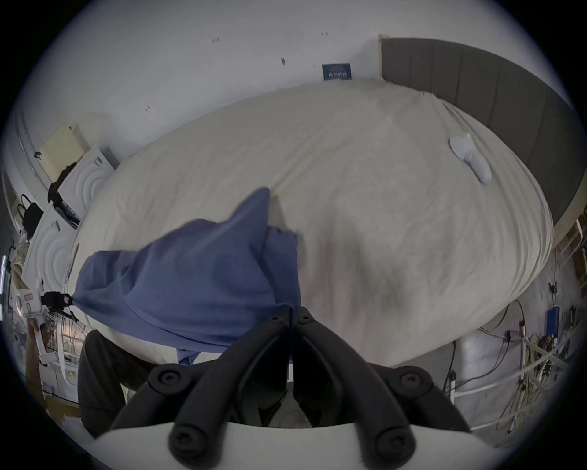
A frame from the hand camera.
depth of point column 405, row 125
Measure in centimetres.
About 28.7 centimetres
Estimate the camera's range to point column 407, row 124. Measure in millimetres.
About 290 millimetres
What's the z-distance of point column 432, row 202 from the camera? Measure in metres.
About 0.184 metres
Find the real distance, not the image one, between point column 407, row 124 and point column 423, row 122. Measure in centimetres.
About 5.8 centimetres
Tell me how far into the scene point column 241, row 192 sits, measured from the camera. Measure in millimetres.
About 257 millimetres
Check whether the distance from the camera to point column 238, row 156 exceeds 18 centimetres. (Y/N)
Y
